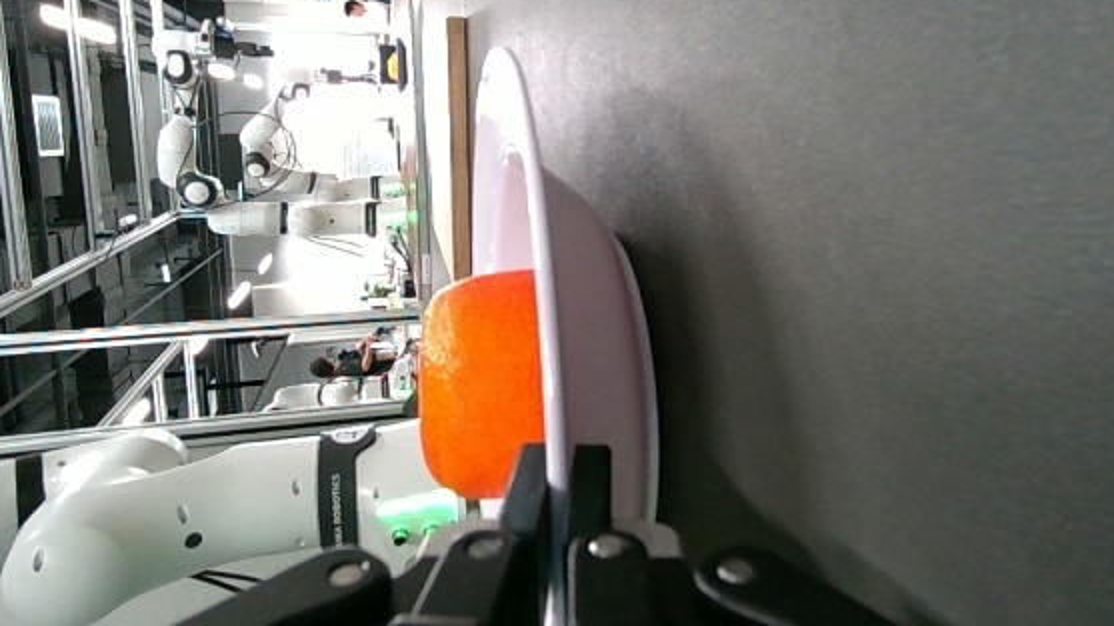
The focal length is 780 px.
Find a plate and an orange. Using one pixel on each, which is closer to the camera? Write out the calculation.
Plate: pixel (553, 227), depth ≈ 17.6 cm
Orange: pixel (481, 383), depth ≈ 20.2 cm
Comparison: 17.6 < 20.2
Closer to the camera: plate
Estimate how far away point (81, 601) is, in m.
0.629
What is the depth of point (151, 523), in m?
0.672
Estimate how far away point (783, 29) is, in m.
0.138
